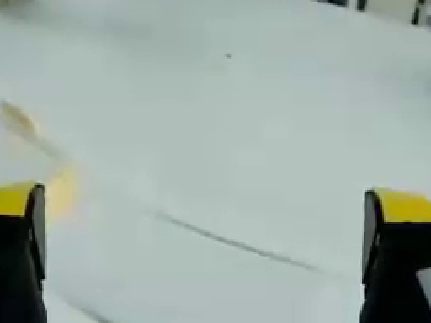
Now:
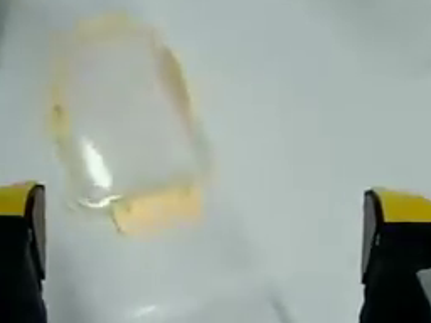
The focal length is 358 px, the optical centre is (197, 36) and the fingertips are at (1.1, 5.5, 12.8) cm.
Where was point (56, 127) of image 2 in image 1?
out of view
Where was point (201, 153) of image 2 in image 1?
[59, 158]
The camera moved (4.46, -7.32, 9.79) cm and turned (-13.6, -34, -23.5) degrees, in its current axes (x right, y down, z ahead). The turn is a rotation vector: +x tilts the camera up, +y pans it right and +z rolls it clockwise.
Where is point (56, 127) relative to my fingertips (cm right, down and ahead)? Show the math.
Same point in image 1: out of view, so can't triangulate
Depth by eye: about 24.8 cm
Right of the camera: about -10.6 cm
Down from the camera: about 6.8 cm
From the fingertips = (right, down, depth) - fingertips = (-10.6, 6.8, 24.8) - (1.1, 5.5, 12.8) = (-11.7, 1.3, 12.0) cm
If I closed now, would that point be between the fingertips? no
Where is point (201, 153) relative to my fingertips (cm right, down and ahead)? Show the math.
Same point in image 1: (59, 158)
Lens distortion: noticeable, but triangulation still works here
With the camera's turn undone = (59, 158) rotated by (13.6, 34, 23.5) degrees = (259, 48)
Disparity in y = 48 - 153 = -105 px
Pixels from centre = 48 - 36 = 12 px
Depth = (focal length * move down - pixels from centre * move ahead) / disparity = (358 * (-7.32) - 12 * 9.79) / (-105) = (-2620.56 - 117.48) / (-105) = -2738.04 / (-105) = 26.1 cm
Right of the camera: about 0.3 cm
Down from the camera: about 8.9 cm
From the fingertips = (right, down, depth) - fingertips = (0.3, 8.9, 26.1) - (1.1, 5.5, 12.8) = (-0.8, 3.4, 13.3) cm
If I closed now, would that point be between the fingertips? no
